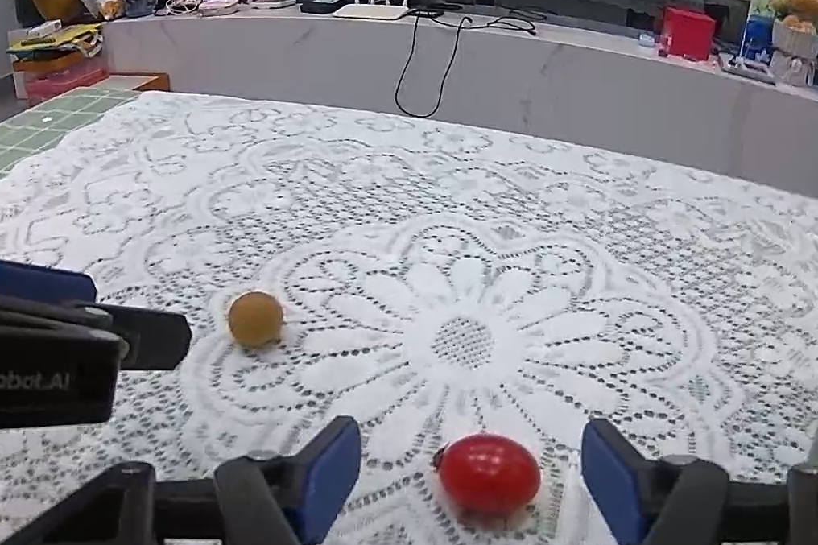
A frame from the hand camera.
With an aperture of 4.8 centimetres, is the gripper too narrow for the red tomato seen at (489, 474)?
No.
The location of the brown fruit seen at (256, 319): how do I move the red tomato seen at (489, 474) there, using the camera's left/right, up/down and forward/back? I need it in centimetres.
Left: 10.4 centimetres, up: 4.8 centimetres, forward: 6.7 centimetres.
